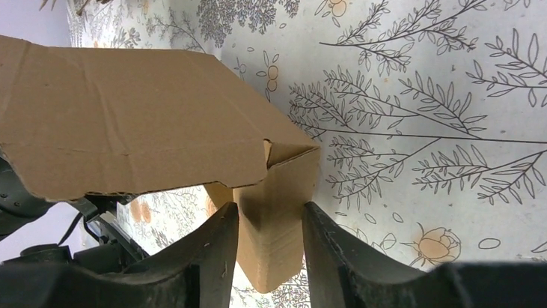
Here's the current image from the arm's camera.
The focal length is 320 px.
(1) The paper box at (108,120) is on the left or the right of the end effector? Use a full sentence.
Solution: Relative to the end effector, the paper box at (108,120) falls on the left.
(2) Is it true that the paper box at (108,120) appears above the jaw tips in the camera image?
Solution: Yes.
